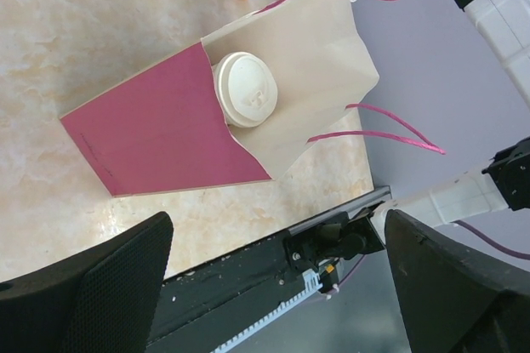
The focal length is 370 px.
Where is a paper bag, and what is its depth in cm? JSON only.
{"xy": [158, 143], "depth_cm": 31.1}
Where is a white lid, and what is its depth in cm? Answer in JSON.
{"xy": [246, 86], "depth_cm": 42.9}
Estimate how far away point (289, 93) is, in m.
0.468
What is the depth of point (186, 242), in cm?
50.8
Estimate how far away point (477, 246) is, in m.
0.817
